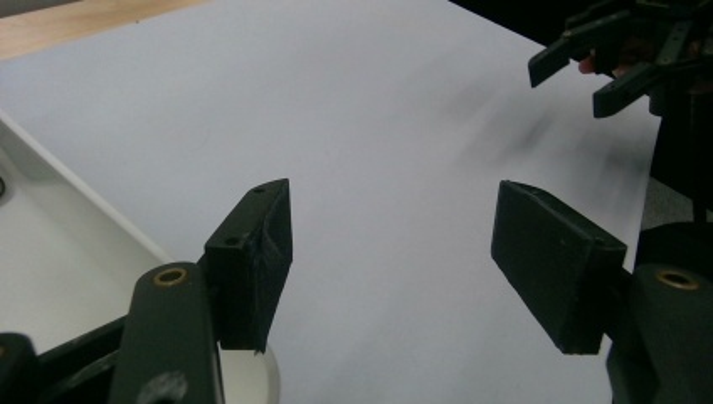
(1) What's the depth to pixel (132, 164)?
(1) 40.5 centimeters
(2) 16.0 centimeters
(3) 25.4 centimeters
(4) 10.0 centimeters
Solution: 3
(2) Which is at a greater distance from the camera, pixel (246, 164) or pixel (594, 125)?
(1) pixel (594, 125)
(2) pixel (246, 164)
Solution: 1
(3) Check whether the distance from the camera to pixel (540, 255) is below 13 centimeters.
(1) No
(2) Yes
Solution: 2
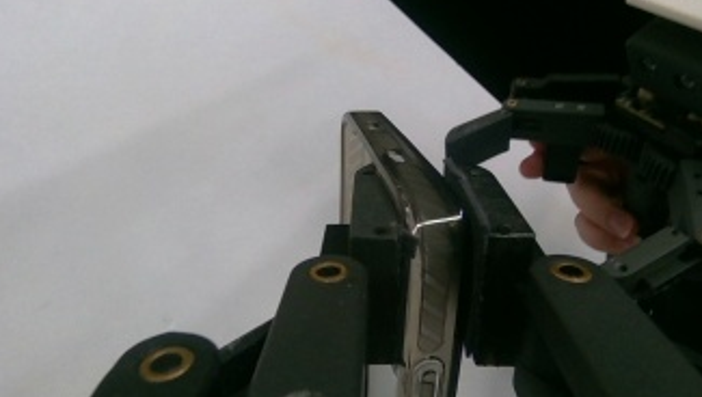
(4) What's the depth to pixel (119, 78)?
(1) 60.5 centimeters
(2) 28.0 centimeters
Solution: 2
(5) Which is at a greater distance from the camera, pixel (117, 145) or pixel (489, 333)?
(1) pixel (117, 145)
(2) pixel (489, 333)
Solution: 1
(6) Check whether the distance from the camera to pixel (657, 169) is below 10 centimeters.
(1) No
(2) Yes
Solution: 1
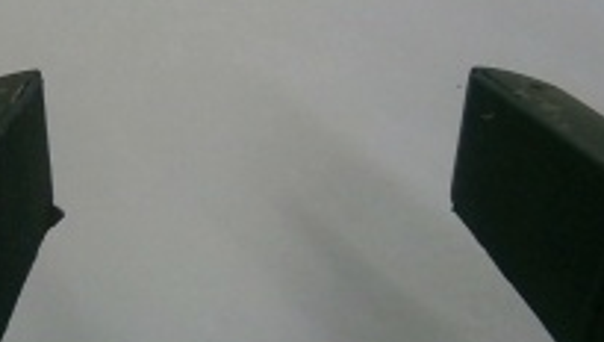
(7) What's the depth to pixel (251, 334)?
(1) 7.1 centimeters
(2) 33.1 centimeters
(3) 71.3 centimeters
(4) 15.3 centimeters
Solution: 4
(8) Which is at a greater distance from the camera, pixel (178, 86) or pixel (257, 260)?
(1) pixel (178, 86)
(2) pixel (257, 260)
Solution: 1
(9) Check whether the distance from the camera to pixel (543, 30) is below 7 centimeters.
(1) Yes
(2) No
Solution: 2
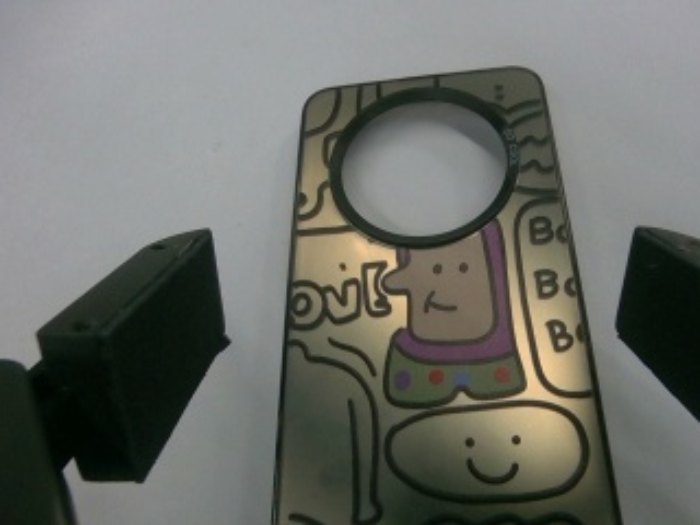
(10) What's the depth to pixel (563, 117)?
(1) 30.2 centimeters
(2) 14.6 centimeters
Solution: 2
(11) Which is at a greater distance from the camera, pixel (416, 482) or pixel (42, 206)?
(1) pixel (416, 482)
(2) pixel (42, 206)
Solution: 2
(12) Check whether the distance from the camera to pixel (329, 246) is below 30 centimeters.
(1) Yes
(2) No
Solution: 1
